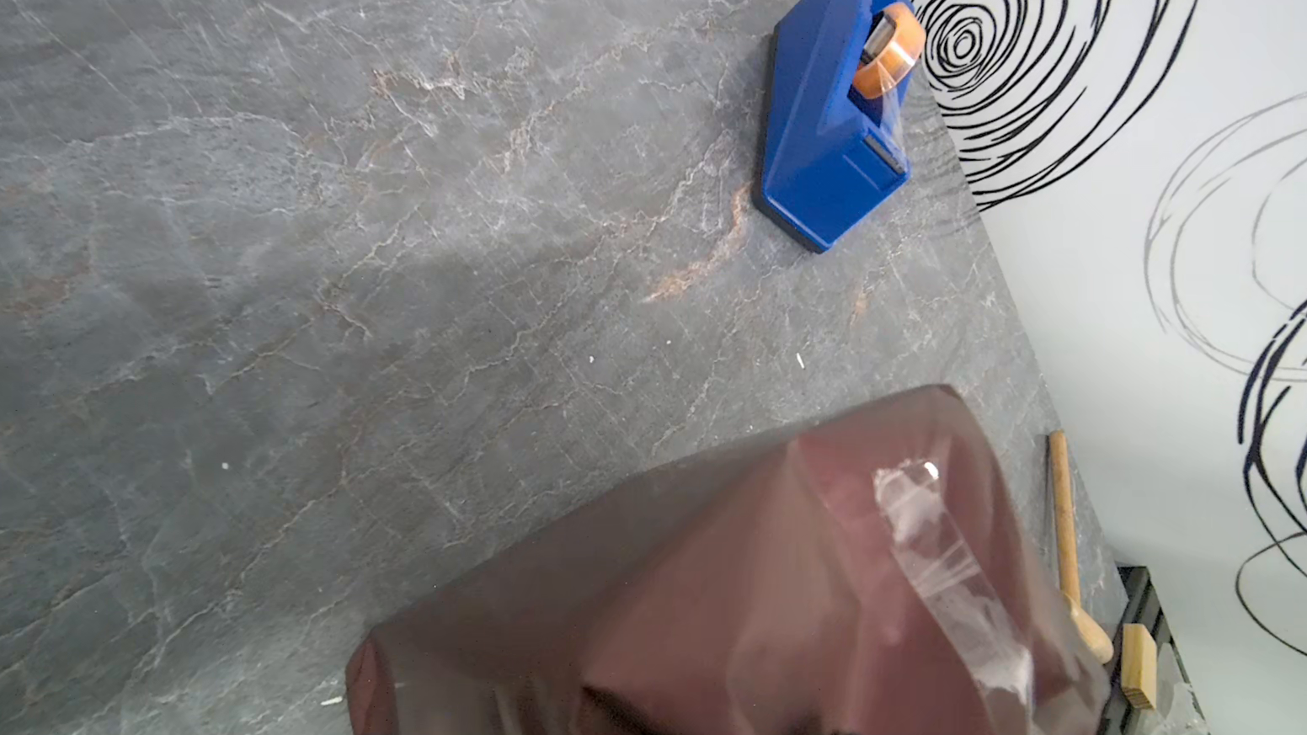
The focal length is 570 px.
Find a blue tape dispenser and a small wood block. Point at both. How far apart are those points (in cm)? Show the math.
Blue tape dispenser: pixel (829, 98), depth ≈ 31.0 cm
Small wood block: pixel (1138, 664), depth ≈ 47.6 cm
Difference in the image plane ≈ 48.1 cm
Depth difference = 47.6 - 31.0 = 16.6 cm
Distance = sqrt(difference in the image plane^2 + depth difference^2) = sqrt(48.1^2 + 16.6^2) = 50.9 cm
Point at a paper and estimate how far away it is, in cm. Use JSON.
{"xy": [731, 588], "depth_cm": 9.4}
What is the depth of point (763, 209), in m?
0.34
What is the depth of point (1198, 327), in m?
0.49
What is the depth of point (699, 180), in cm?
31.3
